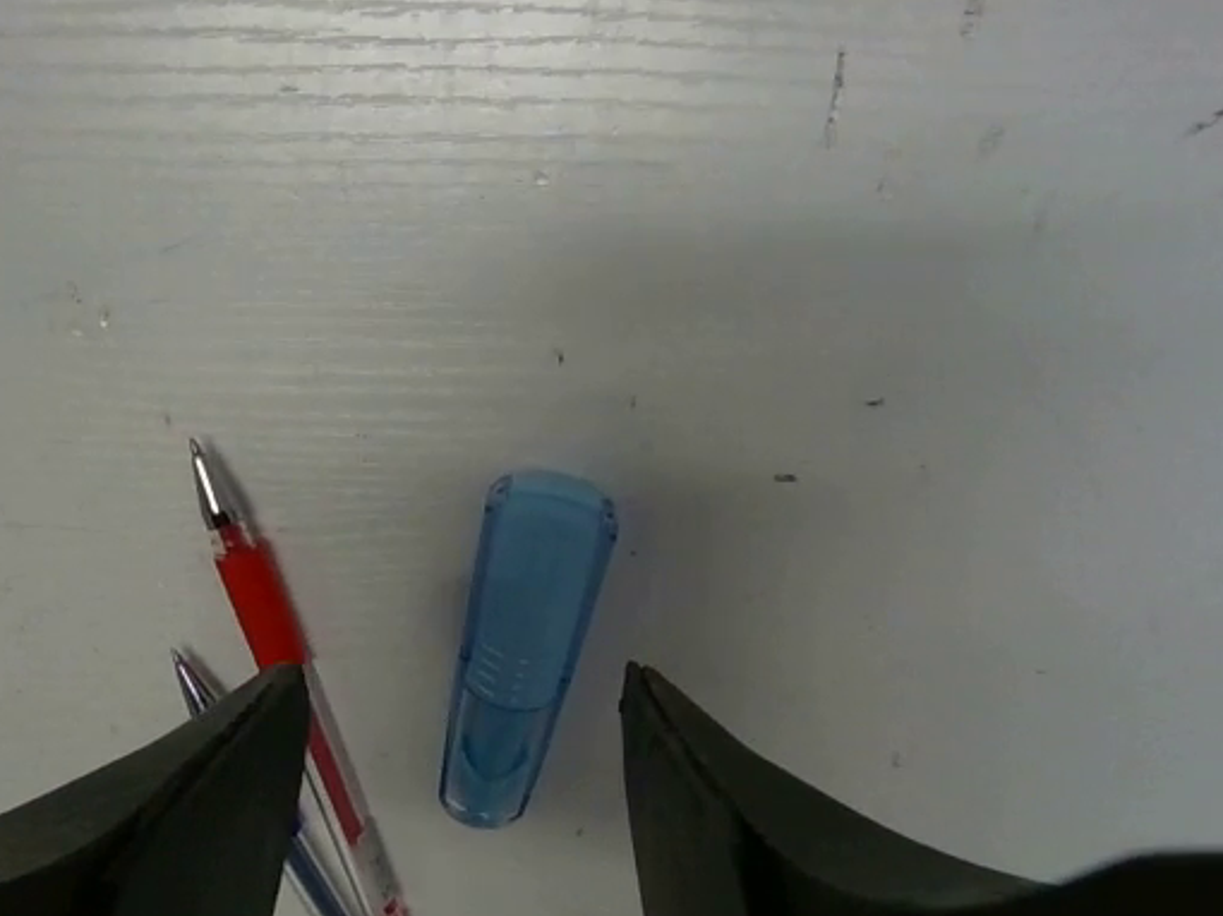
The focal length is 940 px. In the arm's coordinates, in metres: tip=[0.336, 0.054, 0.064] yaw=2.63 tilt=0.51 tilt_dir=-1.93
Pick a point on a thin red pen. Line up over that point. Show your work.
Thin red pen: pixel (245, 557)
Where the gripper would land: (492, 581)
Offset right in the image: about -0.053 m
Offset up in the image: about 0.002 m
Image right, in the arm's axes = (cos(yaw), sin(yaw)) = (cos(2.63), sin(2.63)) = (-0.872, 0.490)
Image up, in the arm's axes = (-sin(yaw), cos(yaw)) = (-0.490, -0.872)
Move = offset right * image right + offset up * image up = -0.053 * (-0.872, 0.490) + 0.002 * (-0.490, -0.872) = (0.045, -0.028) m
New position = tip + move = (0.336, 0.054) + (0.045, -0.028) = (0.381, 0.026) m
Length of the move = sqrt(0.045^2 + (-0.028)^2) = 0.053 m
Lined up to begin with (within 0.02 m)? 0.053 >= 0.02, so no
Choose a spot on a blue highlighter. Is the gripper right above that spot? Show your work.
Blue highlighter: pixel (547, 526)
Where the gripper would land: (492, 581)
Offset right in the image: about 0.010 m
Offset up in the image: about 0.013 m
Image right, in the arm's axes = (cos(yaw), sin(yaw)) = (cos(2.63), sin(2.63)) = (-0.872, 0.490)
Image up, in the arm's axes = (-sin(yaw), cos(yaw)) = (-0.490, -0.872)
Move = offset right * image right + offset up * image up = 0.010 * (-0.872, 0.490) + 0.013 * (-0.490, -0.872) = (-0.015, -0.006) m
New position = tip + move = (0.336, 0.054) + (-0.015, -0.006) = (0.321, 0.048) m
Length of the move = sqrt((-0.015)^2 + (-0.006)^2) = 0.016 m
Lined up (within 0.02 m)? 0.016 < 0.02, so yes
